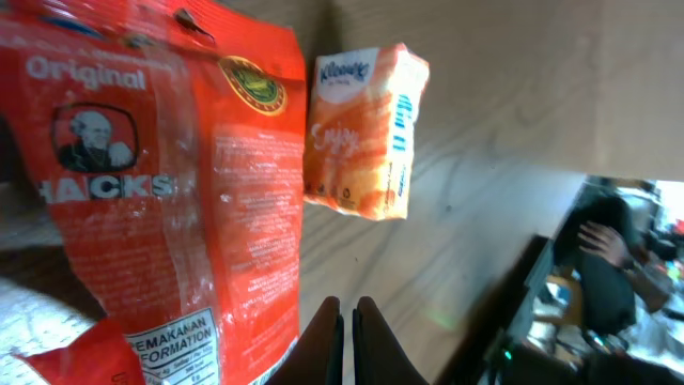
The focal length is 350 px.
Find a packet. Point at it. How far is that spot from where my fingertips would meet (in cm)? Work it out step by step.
Where the fingertips would meet: pixel (341, 316), depth ~ 9.5 cm
Packet: pixel (371, 79), depth ~ 14.7 cm
Forward = object depth - fingertip depth = 14.7 - 9.5 = 5.2 cm
Right of the fingertips ~ 1.2 cm
Down from the fingertips ~ -8.2 cm
Distance = sqrt(forward**2 + right**2 + down**2) = sqrt(5.2**2 + 1.2**2 + (-8.2)**2) = 9.8 cm
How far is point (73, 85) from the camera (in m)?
0.083
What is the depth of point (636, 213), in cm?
189.4
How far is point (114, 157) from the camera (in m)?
0.088
